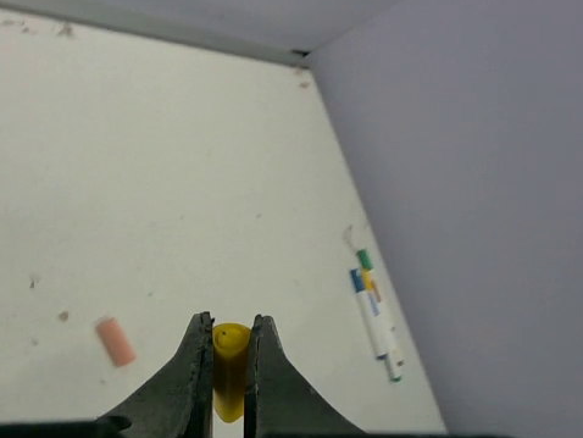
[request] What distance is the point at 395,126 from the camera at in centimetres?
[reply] About 75.2 centimeters from the camera.
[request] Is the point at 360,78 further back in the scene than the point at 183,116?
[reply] yes
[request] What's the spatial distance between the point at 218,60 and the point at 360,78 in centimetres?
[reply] Estimated: 30.7 centimeters.
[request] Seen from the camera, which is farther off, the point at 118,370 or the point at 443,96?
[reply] I think the point at 443,96.
